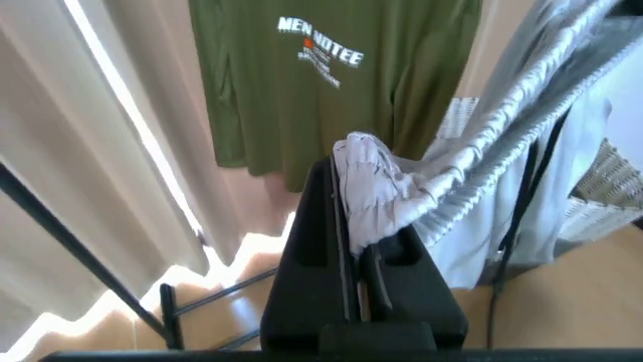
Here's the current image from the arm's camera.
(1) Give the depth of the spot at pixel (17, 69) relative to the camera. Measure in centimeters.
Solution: Approx. 54.8 cm
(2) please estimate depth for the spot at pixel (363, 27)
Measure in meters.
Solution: Approx. 0.447 m
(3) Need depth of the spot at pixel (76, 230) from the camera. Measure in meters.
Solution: Approx. 0.755 m
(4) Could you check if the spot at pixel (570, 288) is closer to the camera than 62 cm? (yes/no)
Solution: No
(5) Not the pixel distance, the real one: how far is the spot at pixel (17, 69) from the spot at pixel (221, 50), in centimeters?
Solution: Approx. 33.7 cm
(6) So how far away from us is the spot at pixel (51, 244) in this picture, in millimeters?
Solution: Approx. 807 mm
